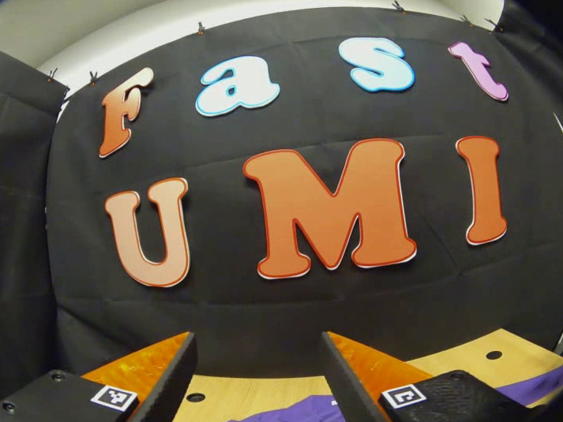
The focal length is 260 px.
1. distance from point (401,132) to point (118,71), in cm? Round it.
Around 116 centimetres, point to point.
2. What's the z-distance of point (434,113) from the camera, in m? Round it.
0.55 metres.
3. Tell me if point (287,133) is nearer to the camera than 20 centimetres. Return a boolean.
false
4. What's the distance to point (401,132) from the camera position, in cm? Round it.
Approximately 55 centimetres.
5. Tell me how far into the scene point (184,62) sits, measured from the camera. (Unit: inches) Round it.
Around 29 inches.
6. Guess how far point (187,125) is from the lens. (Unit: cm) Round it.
About 67 centimetres.
